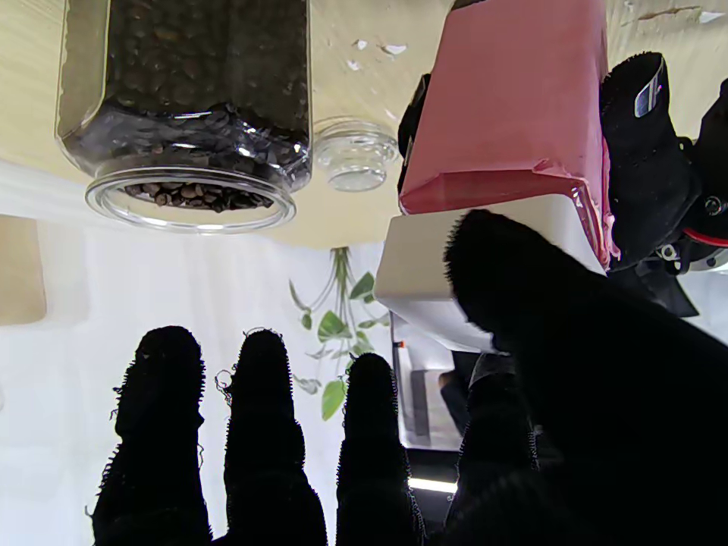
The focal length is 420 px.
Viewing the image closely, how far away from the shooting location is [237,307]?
73.3 cm

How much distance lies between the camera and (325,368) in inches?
38.87

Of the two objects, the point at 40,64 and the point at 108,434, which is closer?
the point at 40,64

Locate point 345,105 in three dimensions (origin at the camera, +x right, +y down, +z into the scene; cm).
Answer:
(-1.7, -15.2, 37.4)

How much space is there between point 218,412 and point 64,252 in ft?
1.008

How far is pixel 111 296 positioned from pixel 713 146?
58.7 centimetres

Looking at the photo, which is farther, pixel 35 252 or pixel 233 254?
pixel 233 254

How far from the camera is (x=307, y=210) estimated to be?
68.9cm

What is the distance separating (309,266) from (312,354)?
0.205m

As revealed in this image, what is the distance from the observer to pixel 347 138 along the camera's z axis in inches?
15.77

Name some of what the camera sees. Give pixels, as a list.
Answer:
- white lid [418,280]
- glass jar [192,99]
- pink jar [509,114]

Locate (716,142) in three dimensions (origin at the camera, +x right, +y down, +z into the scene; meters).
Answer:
(0.173, -0.064, 0.201)

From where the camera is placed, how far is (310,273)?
0.988m

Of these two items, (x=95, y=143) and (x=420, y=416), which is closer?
(x=95, y=143)

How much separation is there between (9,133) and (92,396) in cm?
28.5

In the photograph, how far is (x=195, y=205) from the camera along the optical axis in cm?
24.3

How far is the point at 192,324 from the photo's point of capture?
0.625m

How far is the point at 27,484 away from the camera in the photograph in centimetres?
39.4
